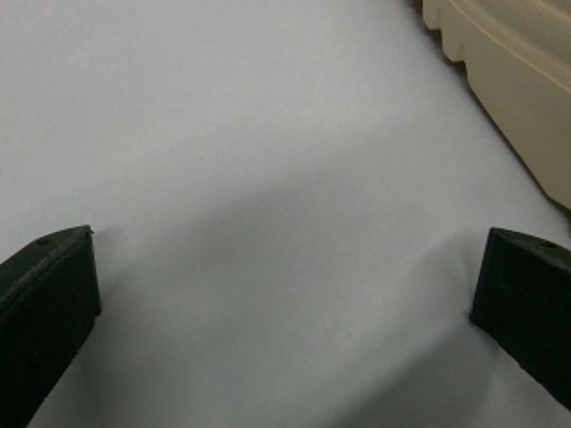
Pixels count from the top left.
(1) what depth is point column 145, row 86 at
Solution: 0.129 m
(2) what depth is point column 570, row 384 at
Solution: 0.074 m
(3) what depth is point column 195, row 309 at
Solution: 0.101 m
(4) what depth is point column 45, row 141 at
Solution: 0.118 m
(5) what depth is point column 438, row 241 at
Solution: 0.113 m
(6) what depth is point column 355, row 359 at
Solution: 0.100 m
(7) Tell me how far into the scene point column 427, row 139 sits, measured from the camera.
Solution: 0.128 m
